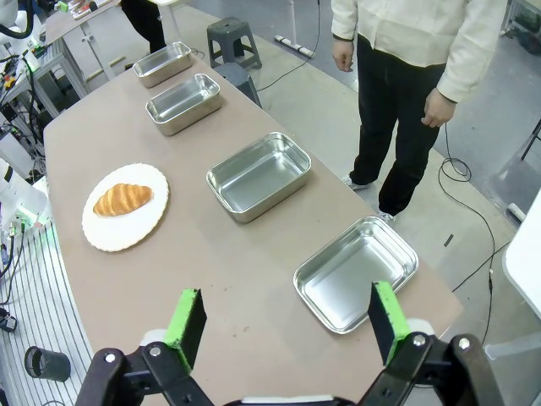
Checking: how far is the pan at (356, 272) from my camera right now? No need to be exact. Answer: 20 inches.
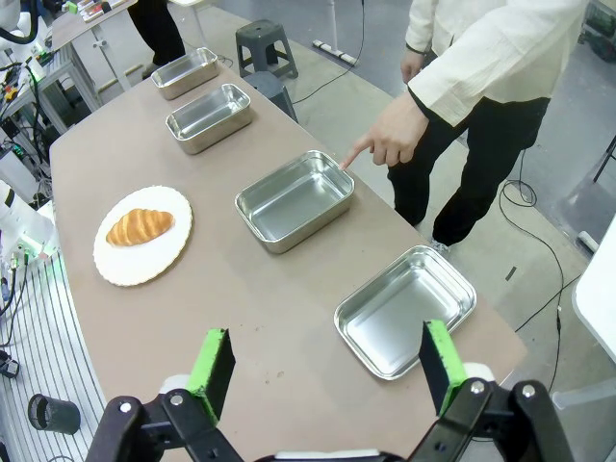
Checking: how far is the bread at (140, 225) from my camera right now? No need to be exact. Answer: 23 inches.
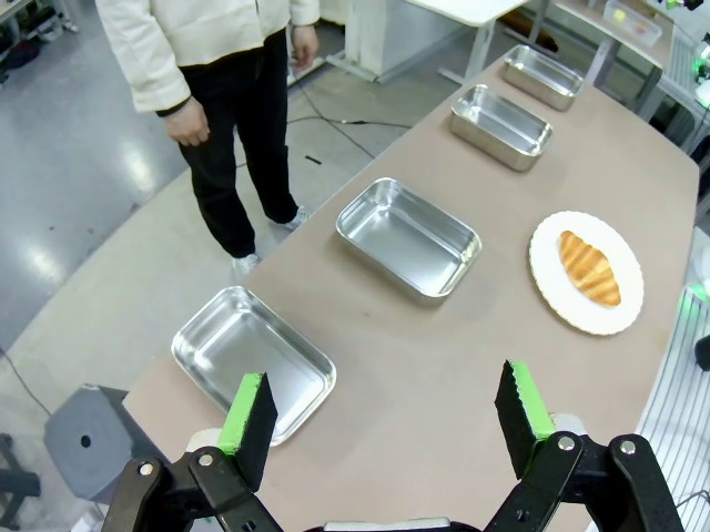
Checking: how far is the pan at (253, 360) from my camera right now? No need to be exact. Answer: 20 inches.
